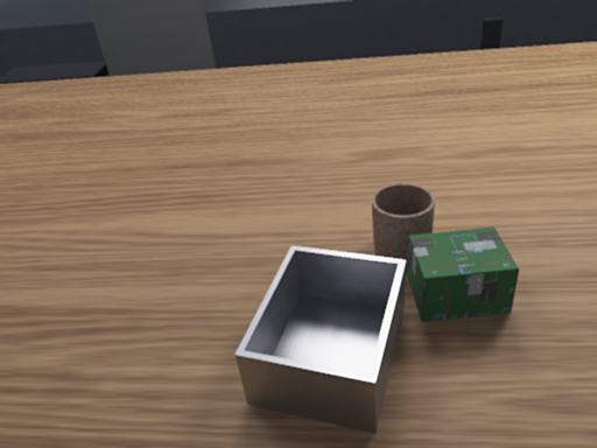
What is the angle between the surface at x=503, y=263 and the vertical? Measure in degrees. 90
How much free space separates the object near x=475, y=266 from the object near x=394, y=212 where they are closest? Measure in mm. 12
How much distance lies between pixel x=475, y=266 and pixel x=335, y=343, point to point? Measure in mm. 115
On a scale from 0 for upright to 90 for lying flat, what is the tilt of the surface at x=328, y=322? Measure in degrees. 90
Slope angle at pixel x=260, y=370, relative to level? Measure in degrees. 90
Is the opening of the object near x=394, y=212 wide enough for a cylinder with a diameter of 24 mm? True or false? True.
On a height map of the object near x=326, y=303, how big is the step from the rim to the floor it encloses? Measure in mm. 47
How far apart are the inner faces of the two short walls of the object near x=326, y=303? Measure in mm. 101
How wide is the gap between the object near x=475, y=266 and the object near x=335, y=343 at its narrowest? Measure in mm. 10
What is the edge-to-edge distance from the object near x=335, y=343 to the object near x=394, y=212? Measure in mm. 49
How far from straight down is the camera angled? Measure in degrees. 54
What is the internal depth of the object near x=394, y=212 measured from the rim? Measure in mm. 46
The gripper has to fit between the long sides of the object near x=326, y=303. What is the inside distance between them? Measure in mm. 79
